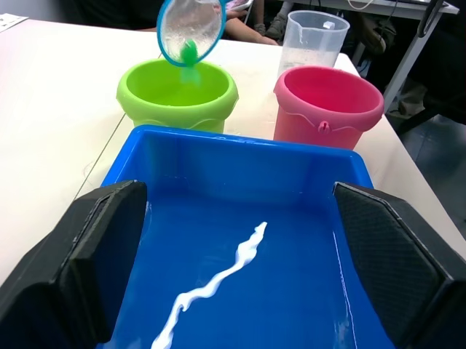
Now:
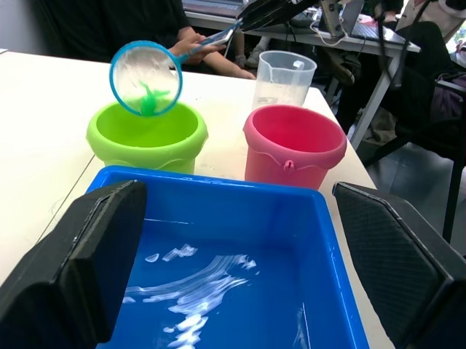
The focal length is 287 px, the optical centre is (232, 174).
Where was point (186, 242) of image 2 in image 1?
[218, 203]
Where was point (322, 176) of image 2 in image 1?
[357, 138]
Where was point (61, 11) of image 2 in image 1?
out of view
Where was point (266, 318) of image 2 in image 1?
[300, 277]
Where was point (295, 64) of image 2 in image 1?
[325, 25]
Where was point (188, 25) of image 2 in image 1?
out of view
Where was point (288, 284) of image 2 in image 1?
[321, 245]
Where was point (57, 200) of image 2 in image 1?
[89, 162]
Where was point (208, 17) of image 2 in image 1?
out of view
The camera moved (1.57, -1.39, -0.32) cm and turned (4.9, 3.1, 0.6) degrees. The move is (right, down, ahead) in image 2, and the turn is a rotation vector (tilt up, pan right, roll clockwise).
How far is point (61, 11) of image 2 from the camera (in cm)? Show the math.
In image 1: out of view, so can't triangulate
Depth ≈ 85.0 cm
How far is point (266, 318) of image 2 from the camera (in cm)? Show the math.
In image 1: (300, 277)
Lens distortion: small
Without the rotation = (300, 277) rotated by (-4.9, -3.1, -0.6) degrees = (287, 304)
Disparity in x = 287 − 266 = 21 px
Pixels from centre = 287 − 232 = 55 px
Depth = (focal length × move right − pixels from centre × move ahead) ÷ disparity = (287 × 1.57 − 55 × (-0.32)) ÷ 21 = (450.59 − (-17.6)) ÷ 21 = 468.19 ÷ 21 = 22.3 cm
